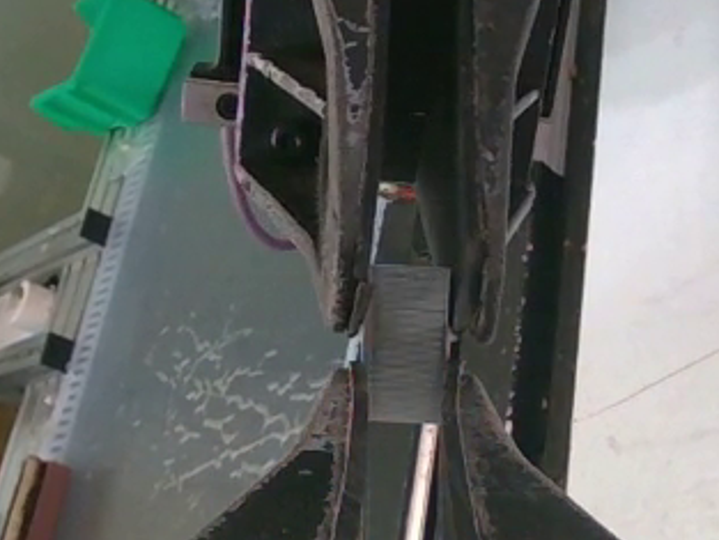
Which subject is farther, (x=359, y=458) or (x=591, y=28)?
(x=591, y=28)

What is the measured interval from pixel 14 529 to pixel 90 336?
0.621 ft

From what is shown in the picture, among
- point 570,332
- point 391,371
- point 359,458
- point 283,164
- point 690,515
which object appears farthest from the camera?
point 570,332

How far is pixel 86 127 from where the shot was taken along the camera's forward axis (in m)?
1.021

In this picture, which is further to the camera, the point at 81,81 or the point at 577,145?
the point at 81,81

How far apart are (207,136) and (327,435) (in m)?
0.754

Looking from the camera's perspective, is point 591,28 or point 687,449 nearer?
point 687,449

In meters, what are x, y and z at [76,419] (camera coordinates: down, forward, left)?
(0.120, 0.811, 0.226)

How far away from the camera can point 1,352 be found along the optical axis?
37.44 inches

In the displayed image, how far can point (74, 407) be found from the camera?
82.7 cm

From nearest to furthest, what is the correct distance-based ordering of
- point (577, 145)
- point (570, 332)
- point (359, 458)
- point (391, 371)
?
point (359, 458) → point (391, 371) → point (570, 332) → point (577, 145)

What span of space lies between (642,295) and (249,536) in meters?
0.381

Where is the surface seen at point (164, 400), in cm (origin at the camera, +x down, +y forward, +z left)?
(9.4, 72.1, 13.9)

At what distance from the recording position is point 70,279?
94.8 cm

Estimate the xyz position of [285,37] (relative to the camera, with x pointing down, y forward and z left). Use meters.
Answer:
(-0.045, 0.195, 0.014)

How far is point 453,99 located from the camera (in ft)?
0.521

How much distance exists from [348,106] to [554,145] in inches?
15.34

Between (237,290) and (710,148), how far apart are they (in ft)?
1.200

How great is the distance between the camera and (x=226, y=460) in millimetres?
629

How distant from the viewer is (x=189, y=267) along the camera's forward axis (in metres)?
0.771

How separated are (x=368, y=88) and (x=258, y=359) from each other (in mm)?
508

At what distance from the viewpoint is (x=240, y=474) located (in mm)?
611

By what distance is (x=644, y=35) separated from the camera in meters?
0.505
